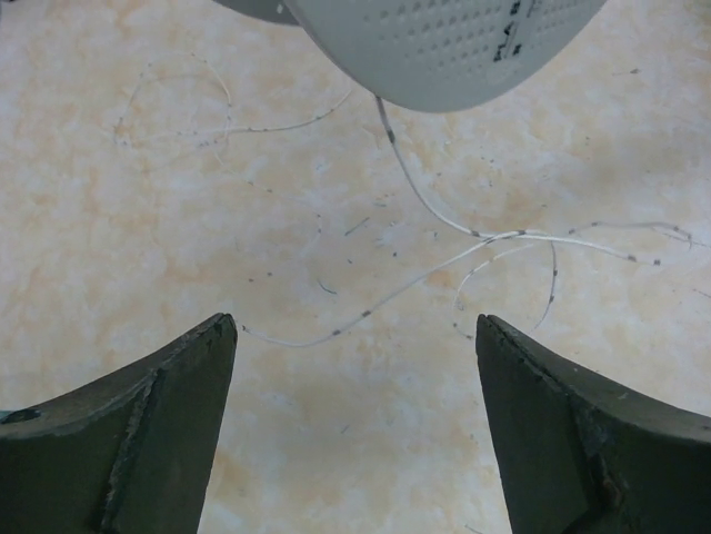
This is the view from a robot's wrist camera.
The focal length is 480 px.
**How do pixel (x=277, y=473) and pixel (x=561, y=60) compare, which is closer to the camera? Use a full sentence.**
Looking at pixel (x=277, y=473) and pixel (x=561, y=60), the camera sits closer to pixel (x=277, y=473).

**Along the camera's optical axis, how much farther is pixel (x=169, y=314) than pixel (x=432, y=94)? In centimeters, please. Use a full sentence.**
Pixel (x=169, y=314) is farther from the camera than pixel (x=432, y=94) by 27.1 centimetres.

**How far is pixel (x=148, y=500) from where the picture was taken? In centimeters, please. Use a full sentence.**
In camera coordinates, pixel (x=148, y=500) has a depth of 8.9 centimetres.

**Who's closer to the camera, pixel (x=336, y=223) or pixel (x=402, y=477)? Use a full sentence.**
Of pixel (x=402, y=477) and pixel (x=336, y=223), the one nearer the lens is pixel (x=402, y=477).

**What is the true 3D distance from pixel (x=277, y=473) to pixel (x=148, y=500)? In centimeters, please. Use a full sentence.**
From pixel (x=277, y=473) to pixel (x=148, y=500) it is 26.0 centimetres.

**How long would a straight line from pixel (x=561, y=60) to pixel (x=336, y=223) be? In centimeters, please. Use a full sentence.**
The straight-line distance between pixel (x=561, y=60) and pixel (x=336, y=223) is 23.7 centimetres.

